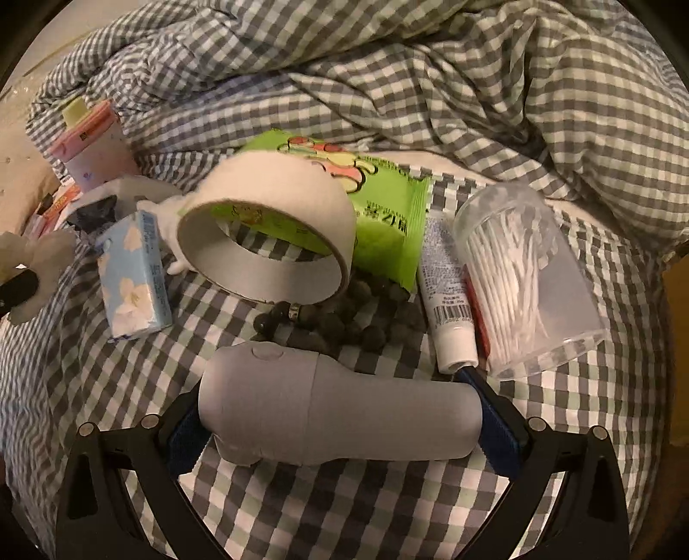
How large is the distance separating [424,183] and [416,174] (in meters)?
0.018

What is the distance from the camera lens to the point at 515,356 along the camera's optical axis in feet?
0.334

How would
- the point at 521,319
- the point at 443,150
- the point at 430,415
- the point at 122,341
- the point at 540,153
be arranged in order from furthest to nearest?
the point at 443,150
the point at 540,153
the point at 122,341
the point at 521,319
the point at 430,415

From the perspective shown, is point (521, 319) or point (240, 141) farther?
point (240, 141)

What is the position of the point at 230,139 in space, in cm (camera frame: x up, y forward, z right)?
(15.5, 22.6, -11.9)

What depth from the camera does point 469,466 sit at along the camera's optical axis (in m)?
0.093

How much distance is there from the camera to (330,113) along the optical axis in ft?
0.663

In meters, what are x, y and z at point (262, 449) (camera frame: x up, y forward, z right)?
(-0.052, 0.072, -0.027)

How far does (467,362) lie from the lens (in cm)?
11.1

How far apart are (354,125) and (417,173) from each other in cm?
7.6

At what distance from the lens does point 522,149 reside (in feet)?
0.573

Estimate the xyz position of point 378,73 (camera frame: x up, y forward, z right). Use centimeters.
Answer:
(18.7, 17.3, 3.0)

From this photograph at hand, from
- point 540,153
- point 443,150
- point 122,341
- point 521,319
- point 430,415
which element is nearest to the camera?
point 430,415

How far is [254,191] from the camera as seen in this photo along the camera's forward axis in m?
0.083

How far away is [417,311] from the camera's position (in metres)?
0.133

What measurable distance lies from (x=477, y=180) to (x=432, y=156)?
1.93 inches

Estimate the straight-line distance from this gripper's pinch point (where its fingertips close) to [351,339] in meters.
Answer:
0.012

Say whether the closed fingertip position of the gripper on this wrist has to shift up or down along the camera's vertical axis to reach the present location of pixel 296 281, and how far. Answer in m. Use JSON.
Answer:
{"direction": "up", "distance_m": 0.040}

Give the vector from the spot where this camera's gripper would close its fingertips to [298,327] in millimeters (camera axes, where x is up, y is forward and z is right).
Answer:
(17, 6, -25)

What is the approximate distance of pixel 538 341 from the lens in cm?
9.6

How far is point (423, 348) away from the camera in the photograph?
0.127 meters

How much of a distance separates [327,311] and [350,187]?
6.8cm

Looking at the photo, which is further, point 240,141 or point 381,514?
point 240,141

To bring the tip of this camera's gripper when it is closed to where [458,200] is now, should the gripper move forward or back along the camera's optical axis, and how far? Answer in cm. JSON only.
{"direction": "forward", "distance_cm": 5.1}

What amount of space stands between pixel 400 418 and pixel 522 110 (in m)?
0.239

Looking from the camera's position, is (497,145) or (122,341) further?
(497,145)

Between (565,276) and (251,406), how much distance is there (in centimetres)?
13.2
